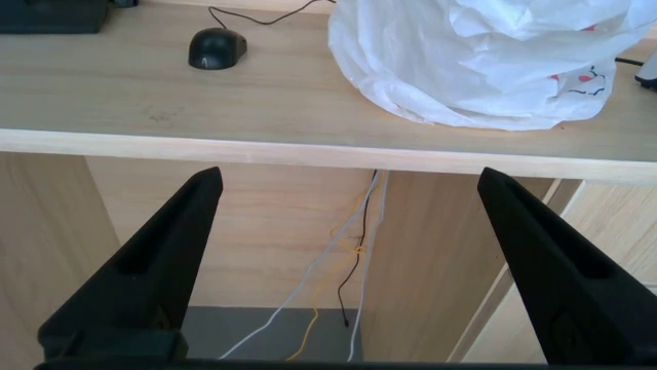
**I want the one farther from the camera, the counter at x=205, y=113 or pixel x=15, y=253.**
Pixel x=15, y=253.

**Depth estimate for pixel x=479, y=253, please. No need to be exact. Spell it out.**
Thirty-six centimetres.

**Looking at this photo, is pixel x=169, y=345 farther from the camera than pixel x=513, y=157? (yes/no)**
No.

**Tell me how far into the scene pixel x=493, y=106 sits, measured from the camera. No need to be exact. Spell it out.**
Twenty-four centimetres.

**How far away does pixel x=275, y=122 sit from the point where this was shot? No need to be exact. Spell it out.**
Twenty-five centimetres.

